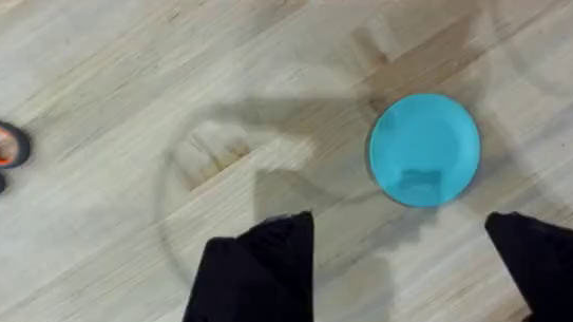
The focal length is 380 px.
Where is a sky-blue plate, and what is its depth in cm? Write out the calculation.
Position in the image: (425, 140)
Endpoints: (424, 94), (424, 206)
Size in pixels = 206 - 94 = 112 px
Physical size ≈ 11.4 cm
Distance = focal length · physical size / size in pixels = 380 · 11.4 / 112 = 38.7 cm
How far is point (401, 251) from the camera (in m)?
0.411
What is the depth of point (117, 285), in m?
0.391
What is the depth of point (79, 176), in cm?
37.6
